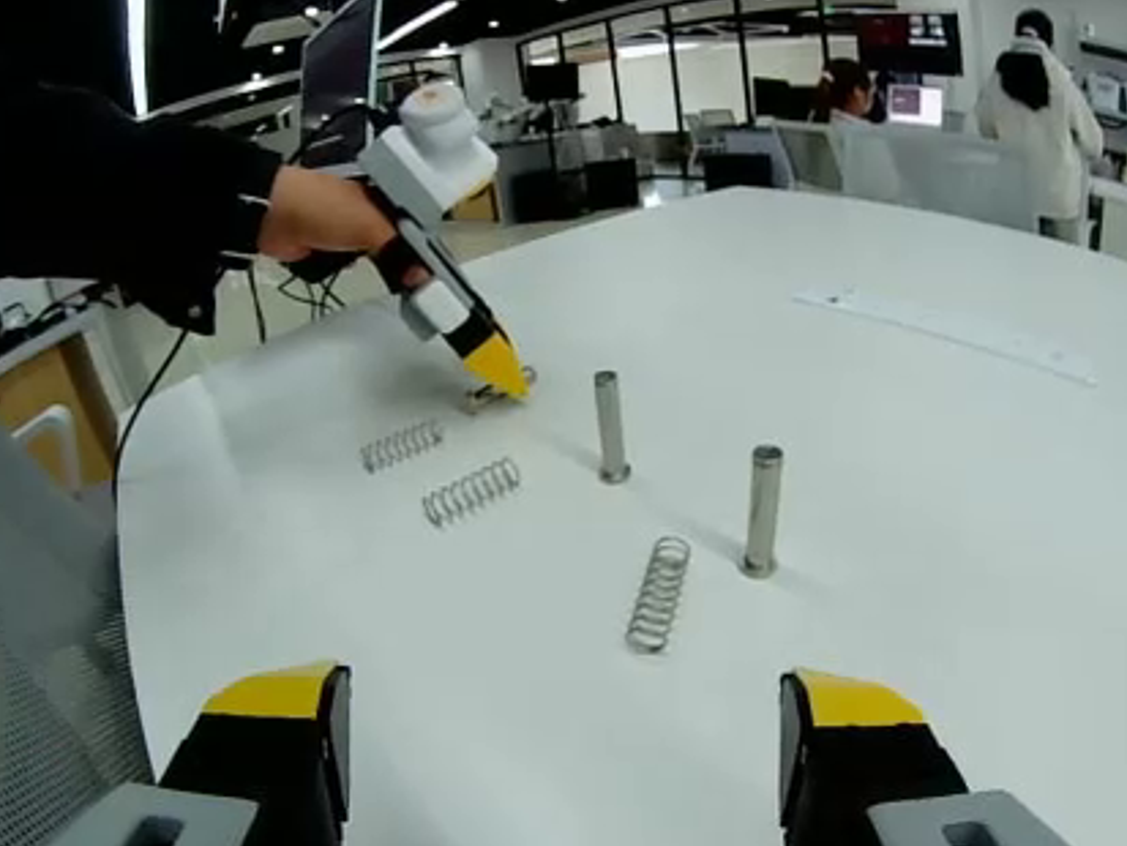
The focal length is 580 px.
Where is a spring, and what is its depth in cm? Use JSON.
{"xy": [478, 489], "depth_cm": 31.0}
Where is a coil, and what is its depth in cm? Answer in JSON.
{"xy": [416, 440], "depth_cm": 36.6}
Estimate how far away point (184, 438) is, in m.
0.428
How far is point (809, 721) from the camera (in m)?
0.084
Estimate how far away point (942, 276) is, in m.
0.520
